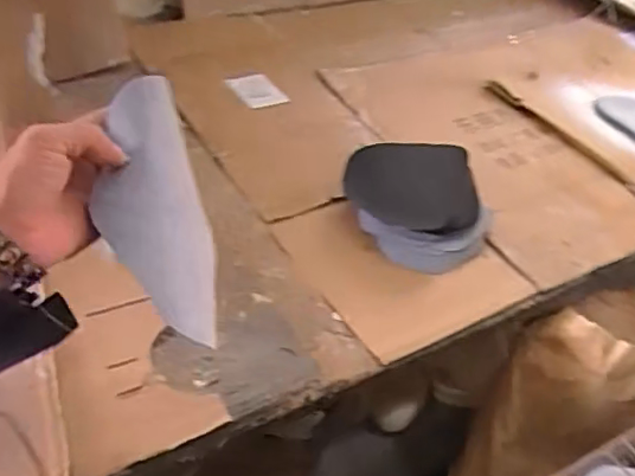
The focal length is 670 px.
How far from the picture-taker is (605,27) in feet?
7.010

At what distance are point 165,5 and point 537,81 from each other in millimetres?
1066

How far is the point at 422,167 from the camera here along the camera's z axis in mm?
1293

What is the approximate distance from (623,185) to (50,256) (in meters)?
1.400

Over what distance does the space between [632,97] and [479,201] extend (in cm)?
76.8

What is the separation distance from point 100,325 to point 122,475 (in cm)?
22.3

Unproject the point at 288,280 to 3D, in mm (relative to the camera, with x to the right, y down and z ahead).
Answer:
(-49, 71, 1126)

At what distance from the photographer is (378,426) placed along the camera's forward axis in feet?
5.209

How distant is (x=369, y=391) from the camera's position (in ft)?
5.013

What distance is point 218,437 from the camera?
909 mm

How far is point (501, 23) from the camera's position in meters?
2.181

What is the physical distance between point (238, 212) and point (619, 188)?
2.832 ft

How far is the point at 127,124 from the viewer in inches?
18.67

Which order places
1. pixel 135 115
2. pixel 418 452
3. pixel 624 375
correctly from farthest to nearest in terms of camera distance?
pixel 418 452, pixel 624 375, pixel 135 115

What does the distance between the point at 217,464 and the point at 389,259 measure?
472 mm

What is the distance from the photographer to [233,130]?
5.387ft

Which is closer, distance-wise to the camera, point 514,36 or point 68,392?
point 68,392

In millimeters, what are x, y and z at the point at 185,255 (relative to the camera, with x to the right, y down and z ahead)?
(-95, 12, 483)

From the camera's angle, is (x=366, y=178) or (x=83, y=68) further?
(x=83, y=68)

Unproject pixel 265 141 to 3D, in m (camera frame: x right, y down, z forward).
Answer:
(-0.124, -0.233, 1.613)

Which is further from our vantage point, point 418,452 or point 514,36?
point 514,36

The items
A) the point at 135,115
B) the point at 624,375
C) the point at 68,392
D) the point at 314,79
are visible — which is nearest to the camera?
the point at 135,115

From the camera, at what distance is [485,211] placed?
4.369ft
